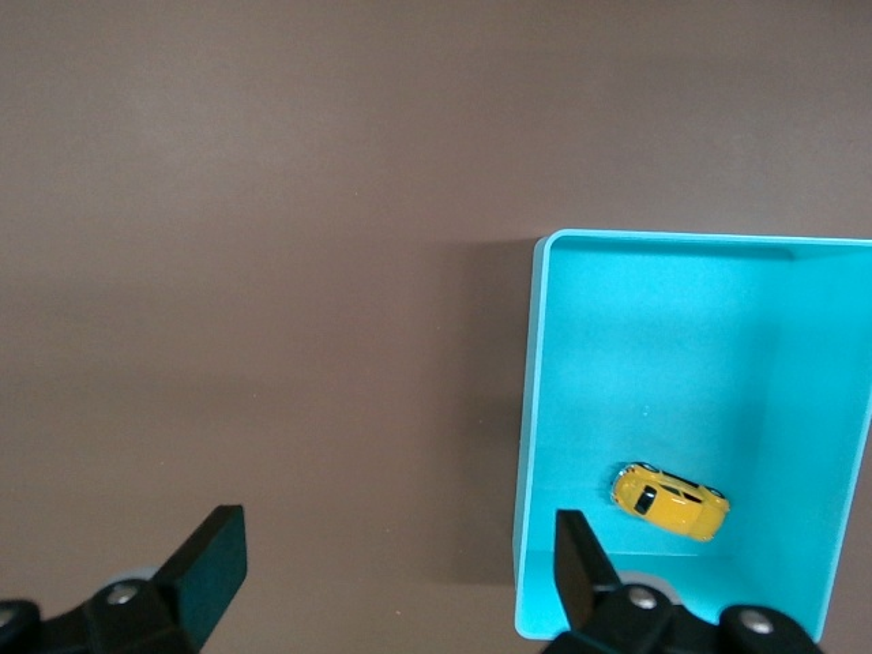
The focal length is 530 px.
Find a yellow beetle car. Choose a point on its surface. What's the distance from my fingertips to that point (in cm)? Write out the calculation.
Where the fingertips would meet: pixel (404, 521), depth ≈ 16.4 cm
Yellow beetle car: pixel (669, 500), depth ≈ 45.5 cm
Forward = object depth - fingertip depth = 45.5 - 16.4 = 29.1 cm
Right of the fingertips ≈ 21.1 cm
Down from the fingertips ≈ 8.9 cm
Distance = √(forward² + right² + down²) = √(29.1² + 21.1² + 8.9²) = 37.0 cm
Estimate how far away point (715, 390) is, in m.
0.472
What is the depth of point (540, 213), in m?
0.442
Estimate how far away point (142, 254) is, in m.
0.455
